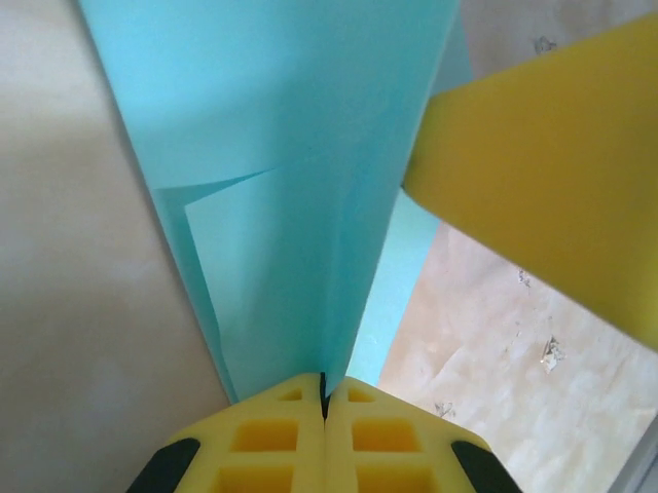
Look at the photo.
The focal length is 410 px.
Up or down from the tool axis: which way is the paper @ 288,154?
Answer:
up
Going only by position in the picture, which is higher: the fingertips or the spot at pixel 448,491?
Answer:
the fingertips
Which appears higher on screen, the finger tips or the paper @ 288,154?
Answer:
the paper @ 288,154
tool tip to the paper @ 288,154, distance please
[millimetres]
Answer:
55mm
